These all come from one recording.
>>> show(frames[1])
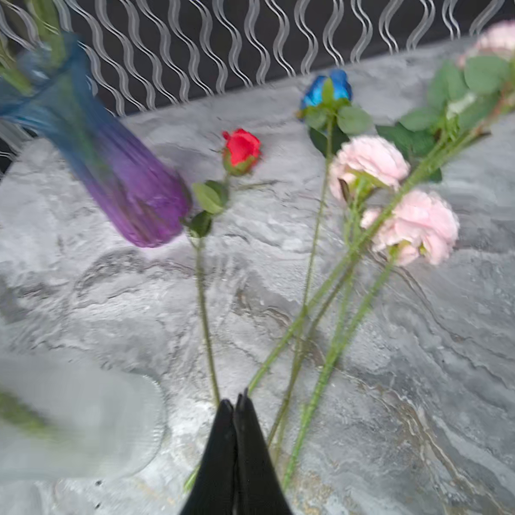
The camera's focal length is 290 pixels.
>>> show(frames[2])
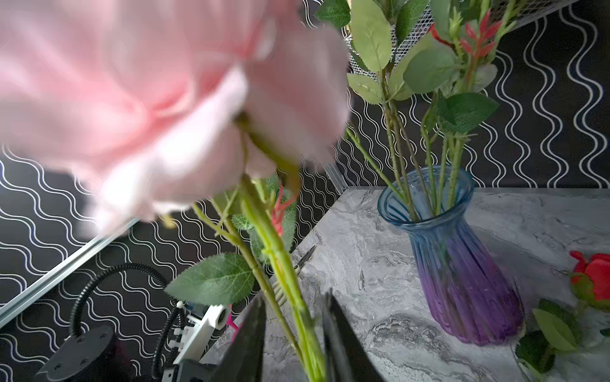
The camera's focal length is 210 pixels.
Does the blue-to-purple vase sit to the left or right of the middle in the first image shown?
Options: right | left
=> left
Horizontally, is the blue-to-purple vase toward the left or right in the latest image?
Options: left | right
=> right
